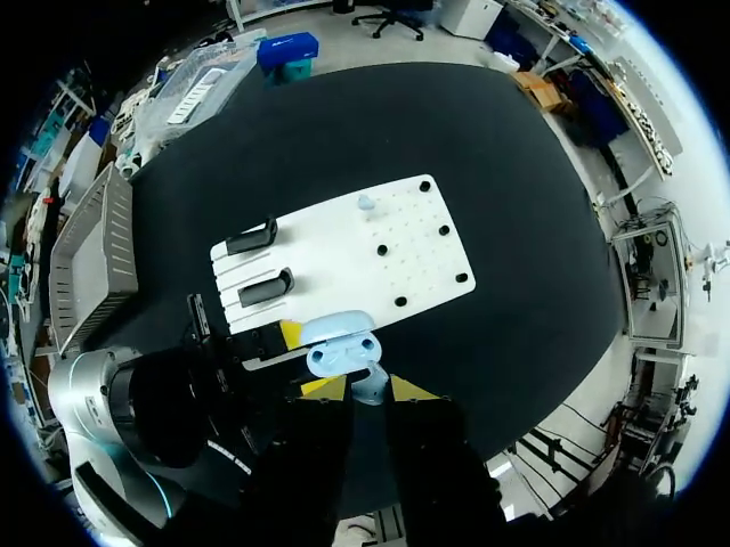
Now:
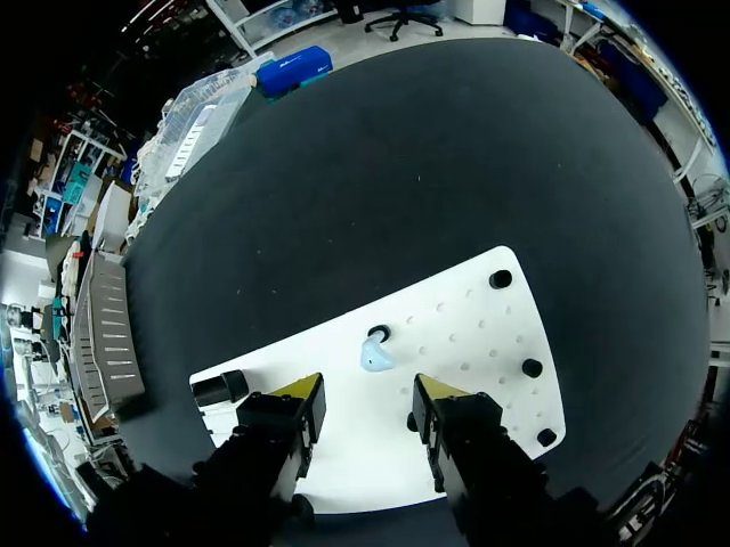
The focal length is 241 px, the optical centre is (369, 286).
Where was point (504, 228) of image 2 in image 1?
[429, 168]
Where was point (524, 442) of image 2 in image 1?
[447, 279]
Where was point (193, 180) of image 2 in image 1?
[222, 120]
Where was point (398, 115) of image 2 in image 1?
[380, 107]
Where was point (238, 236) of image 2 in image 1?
[273, 155]
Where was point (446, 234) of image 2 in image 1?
[398, 166]
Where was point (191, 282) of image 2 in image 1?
[224, 182]
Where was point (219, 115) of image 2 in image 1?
[229, 78]
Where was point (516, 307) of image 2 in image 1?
[433, 200]
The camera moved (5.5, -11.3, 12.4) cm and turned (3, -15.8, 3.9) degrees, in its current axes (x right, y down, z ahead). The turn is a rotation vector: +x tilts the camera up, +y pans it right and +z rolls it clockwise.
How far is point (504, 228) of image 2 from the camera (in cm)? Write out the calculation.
Match in image 1: (429, 168)
Lens distortion: too large to triangulate
Depth ≈ 14.5 cm
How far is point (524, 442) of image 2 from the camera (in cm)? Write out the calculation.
Match in image 1: (447, 279)
Lens distortion: too large to triangulate
Depth ≈ 11.6 cm
